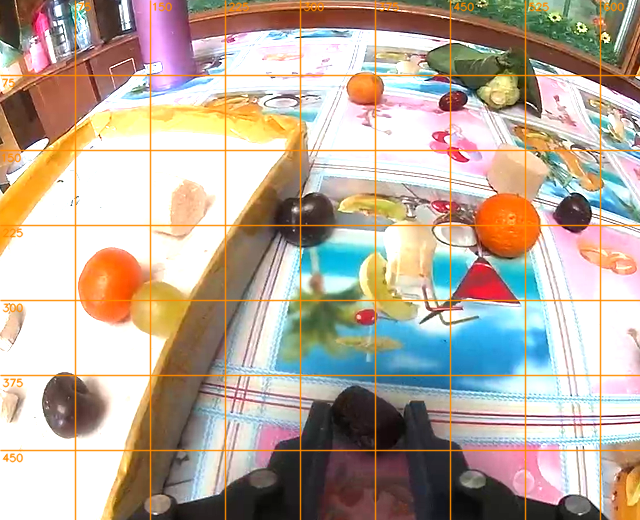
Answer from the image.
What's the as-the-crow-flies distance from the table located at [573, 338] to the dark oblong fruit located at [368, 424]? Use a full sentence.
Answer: The straight-line distance between the table located at [573, 338] and the dark oblong fruit located at [368, 424] is 113 millimeters.
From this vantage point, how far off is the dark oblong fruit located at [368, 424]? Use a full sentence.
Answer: The camera's distance to the dark oblong fruit located at [368, 424] comes out to 103 millimeters.
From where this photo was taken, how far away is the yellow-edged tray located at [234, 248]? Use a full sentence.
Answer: From the lens, the yellow-edged tray located at [234, 248] is about 130 millimeters away.
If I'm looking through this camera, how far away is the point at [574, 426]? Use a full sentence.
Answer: Looking through the camera, the point at [574, 426] is about 108 millimeters away.
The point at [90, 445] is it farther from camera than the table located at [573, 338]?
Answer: nope
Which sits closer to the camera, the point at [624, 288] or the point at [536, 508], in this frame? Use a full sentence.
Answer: From the camera's viewpoint, the closer of the point at [624, 288] and the point at [536, 508] is the point at [536, 508].
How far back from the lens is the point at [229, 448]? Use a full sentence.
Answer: The point at [229, 448] appears at a camera distance of 114 millimeters.
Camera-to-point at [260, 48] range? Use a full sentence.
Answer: Seen from the camera, the point at [260, 48] lies at a depth of 415 millimeters.
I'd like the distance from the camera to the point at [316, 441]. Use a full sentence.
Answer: Measured from the camera, the point at [316, 441] is 86 millimeters away.
